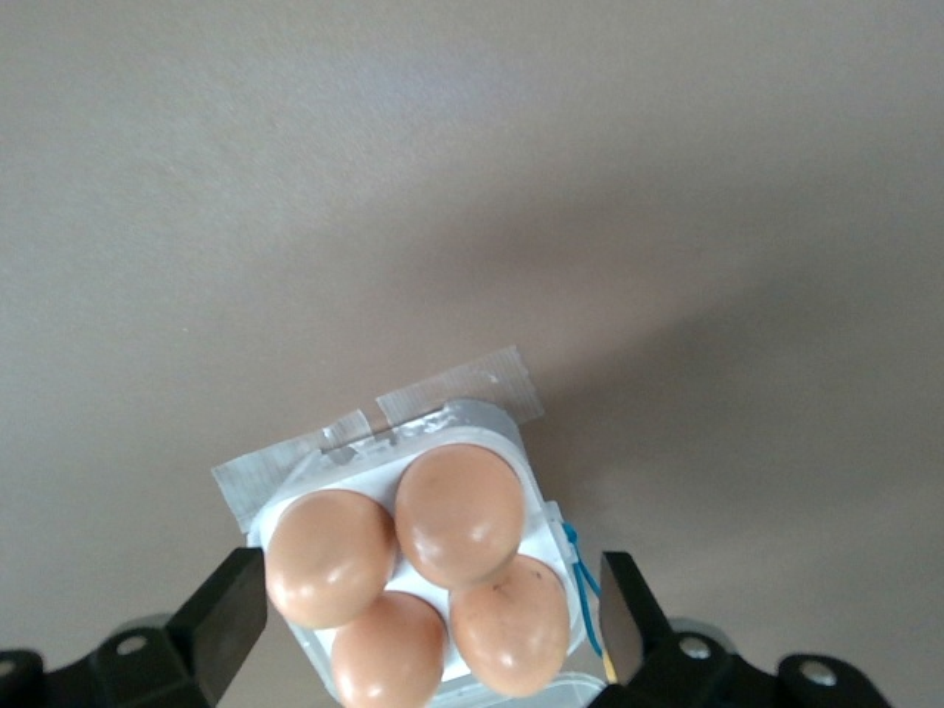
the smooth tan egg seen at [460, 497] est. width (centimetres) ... 4.0
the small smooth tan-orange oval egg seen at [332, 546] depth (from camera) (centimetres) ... 17.9
